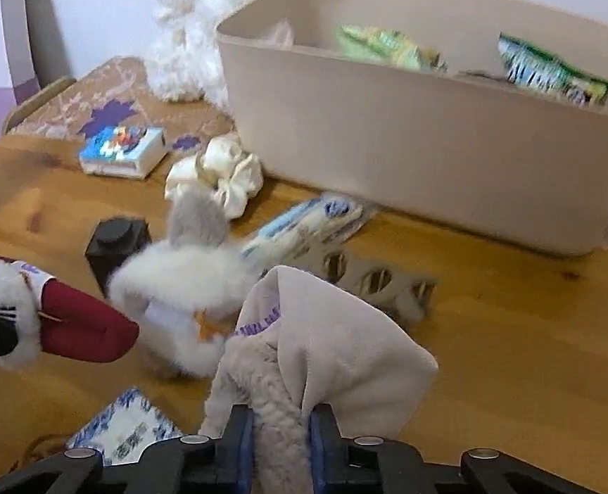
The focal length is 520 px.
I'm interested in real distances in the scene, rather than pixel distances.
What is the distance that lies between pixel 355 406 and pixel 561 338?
0.670 ft

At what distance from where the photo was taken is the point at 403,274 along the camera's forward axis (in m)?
0.282

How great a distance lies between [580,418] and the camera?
241 millimetres

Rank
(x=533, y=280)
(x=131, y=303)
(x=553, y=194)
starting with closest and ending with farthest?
(x=131, y=303) → (x=553, y=194) → (x=533, y=280)

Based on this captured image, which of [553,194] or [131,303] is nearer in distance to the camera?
[131,303]

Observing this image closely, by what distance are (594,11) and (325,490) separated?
486 mm

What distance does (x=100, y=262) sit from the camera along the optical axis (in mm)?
301

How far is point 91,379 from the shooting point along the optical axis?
0.900 feet

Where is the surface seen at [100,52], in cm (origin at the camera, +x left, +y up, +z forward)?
(27.9, 27.8, 66.2)

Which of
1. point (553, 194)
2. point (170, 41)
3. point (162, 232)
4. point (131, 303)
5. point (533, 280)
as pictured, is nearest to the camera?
point (131, 303)

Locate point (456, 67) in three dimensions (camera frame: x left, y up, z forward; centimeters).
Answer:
(-14.1, 16.7, 45.4)

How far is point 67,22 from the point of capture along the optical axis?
0.642m

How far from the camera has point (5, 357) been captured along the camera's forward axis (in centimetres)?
21.0

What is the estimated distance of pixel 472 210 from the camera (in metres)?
0.323

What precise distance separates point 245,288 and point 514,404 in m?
0.152

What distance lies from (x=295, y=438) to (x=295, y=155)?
0.267 m

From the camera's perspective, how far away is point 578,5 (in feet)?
1.316

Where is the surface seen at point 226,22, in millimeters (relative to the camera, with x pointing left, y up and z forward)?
(54, 164, 353)

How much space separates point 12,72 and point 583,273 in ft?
2.255

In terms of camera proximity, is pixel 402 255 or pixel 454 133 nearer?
pixel 454 133

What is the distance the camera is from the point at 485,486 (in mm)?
75

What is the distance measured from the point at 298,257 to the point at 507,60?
10.46 inches

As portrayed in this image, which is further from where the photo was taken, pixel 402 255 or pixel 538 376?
pixel 402 255
